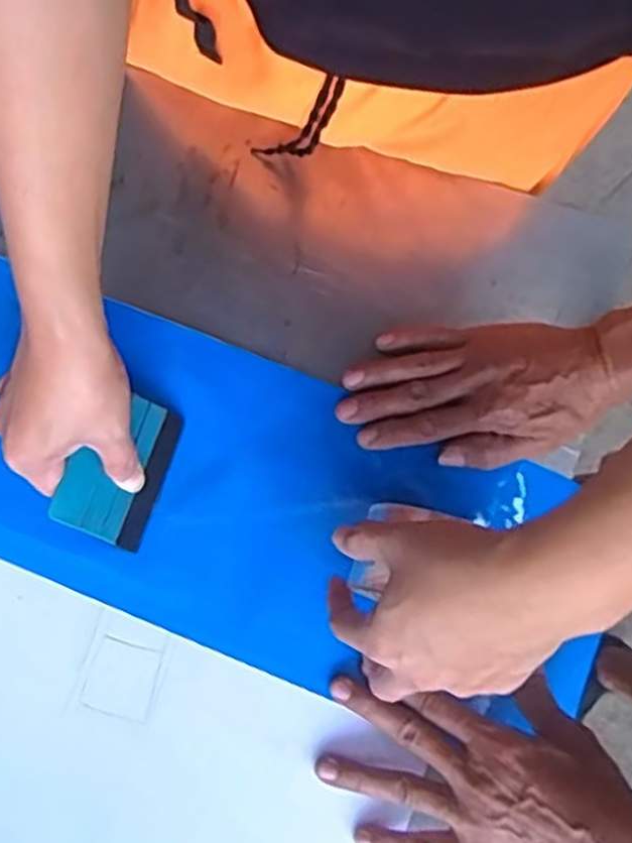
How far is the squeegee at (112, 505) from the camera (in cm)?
52.0
